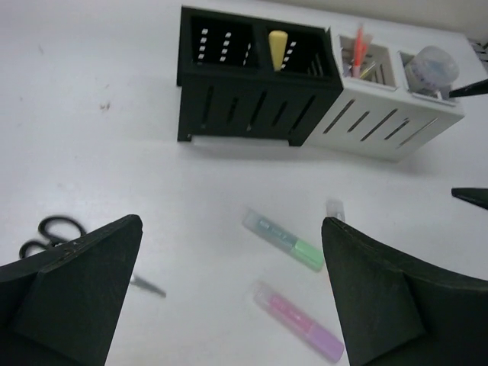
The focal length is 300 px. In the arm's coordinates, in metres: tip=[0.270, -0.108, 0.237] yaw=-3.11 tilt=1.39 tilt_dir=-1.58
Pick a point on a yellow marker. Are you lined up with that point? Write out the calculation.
Yellow marker: at (278, 37)
Spot straight below the gripper: (188, 291)
Gap right in the picture ≈ 0.070 m
Gap up in the picture ≈ 0.276 m
Picture right, in the arm's axes = (cos(yaw), sin(yaw)) = (cos(-3.11), sin(-3.11)) = (-1.000, -0.032)
Picture up, in the arm's axes = (-sin(yaw), cos(yaw)) = (0.032, -1.000)
Move = gap right × picture right + gap up × picture up = 0.070 × (-1.000, -0.032) + 0.276 × (0.032, -1.000) = (-0.061, -0.278) m
Target = tip + move = (0.270, -0.108) + (-0.061, -0.278) = (0.209, -0.386) m
Distance to move = √((-0.061)² + (-0.278)²) = 0.285 m
Lined up (within 0.02 m)? 0.285 ≥ 0.02, so no
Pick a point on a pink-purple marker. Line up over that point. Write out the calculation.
Pink-purple marker: at (268, 299)
Spot straight below the gripper: (188, 291)
Gap right in the picture ≈ 0.093 m
Gap up in the picture ≈ -0.005 m
Picture right, in the arm's axes = (cos(yaw), sin(yaw)) = (cos(-3.11), sin(-3.11)) = (-1.000, -0.032)
Picture up, in the arm's axes = (-sin(yaw), cos(yaw)) = (0.032, -1.000)
Move = gap right × picture right + gap up × picture up = 0.093 × (-1.000, -0.032) + (-0.005) × (0.032, -1.000) = (-0.093, 0.002) m
Target = tip + move = (0.270, -0.108) + (-0.093, 0.002) = (0.177, -0.106) m
Distance to move = √((-0.093)² + 0.002²) = 0.093 m
Lined up already (within 0.02 m)? 0.093 ≥ 0.02, so no
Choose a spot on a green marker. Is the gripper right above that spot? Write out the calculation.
Green marker: at (303, 252)
Spot straight below the gripper: (188, 291)
Gap right in the picture ≈ 0.137 m
Gap up in the picture ≈ 0.051 m
Picture right, in the arm's axes = (cos(yaw), sin(yaw)) = (cos(-3.11), sin(-3.11)) = (-1.000, -0.032)
Picture up, in the arm's axes = (-sin(yaw), cos(yaw)) = (0.032, -1.000)
Move = gap right × picture right + gap up × picture up = 0.137 × (-1.000, -0.032) + 0.051 × (0.032, -1.000) = (-0.135, -0.055) m
Target = tip + move = (0.270, -0.108) + (-0.135, -0.055) = (0.135, -0.163) m
Distance to move = √((-0.135)² + (-0.055)²) = 0.146 m
Lined up (within 0.02 m)? 0.146 ≥ 0.02, so no
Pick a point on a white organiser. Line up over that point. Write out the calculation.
White organiser: at (378, 120)
Spot straight below the gripper: (188, 291)
Gap right in the picture ≈ 0.227 m
Gap up in the picture ≈ 0.218 m
Picture right, in the arm's axes = (cos(yaw), sin(yaw)) = (cos(-3.11), sin(-3.11)) = (-1.000, -0.032)
Picture up, in the arm's axes = (-sin(yaw), cos(yaw)) = (0.032, -1.000)
Move = gap right × picture right + gap up × picture up = 0.227 × (-1.000, -0.032) + 0.218 × (0.032, -1.000) = (-0.220, -0.225) m
Target = tip + move = (0.270, -0.108) + (-0.220, -0.225) = (0.050, -0.333) m
Distance to move = √((-0.220)² + (-0.225)²) = 0.315 m
Lined up already (within 0.02 m)? 0.315 ≥ 0.02, so no
